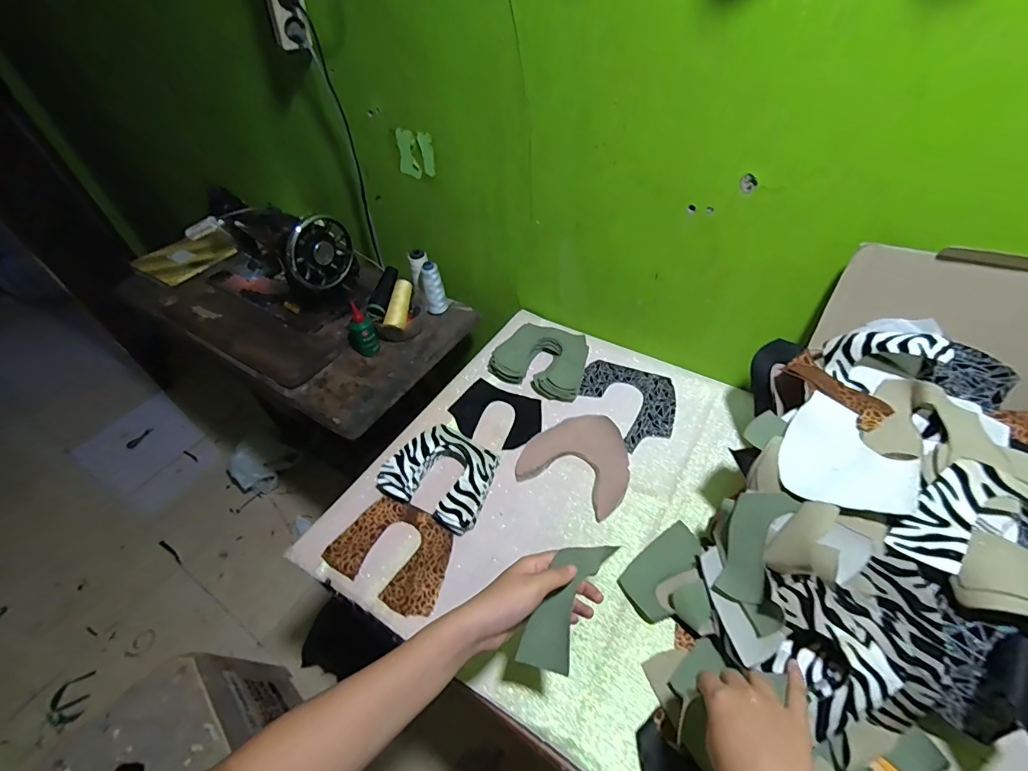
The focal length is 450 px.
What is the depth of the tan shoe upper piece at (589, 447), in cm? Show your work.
Edges: (524, 445), (624, 496)
Physical size ≈ 17.7 cm
Apparent size = sqrt((624 - 524)^2 + (496 - 445)^2) = 112 px
Depth = focal length * physical size / apparent size = 450 * 17.7 / 112 = 71.1 cm
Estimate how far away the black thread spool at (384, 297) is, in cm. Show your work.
Edges: (393, 266), (372, 317)
Physical size ≈ 11.1 cm
Apparent size = sqrt((393 - 372)^2 + (317 - 266)^2) = 55 px
Depth = focal length * physical size / apparent size = 450 * 11.1 / 55 = 90.8 cm
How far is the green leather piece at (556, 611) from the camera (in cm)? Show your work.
Edges: (587, 546), (540, 670)
Physical size ≈ 13.0 cm
Apparent size = sqrt((587 - 540)^2 + (670 - 546)^2) = 133 px
Depth = focal length * physical size / apparent size = 450 * 13.0 / 133 = 44.0 cm
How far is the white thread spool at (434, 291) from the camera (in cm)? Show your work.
Edges: (427, 260), (439, 314)
Physical size ≈ 11.7 cm
Apparent size = sqrt((439 - 427)^2 + (314 - 260)^2) = 55 px
Depth = focal length * physical size / apparent size = 450 * 11.7 / 55 = 95.7 cm
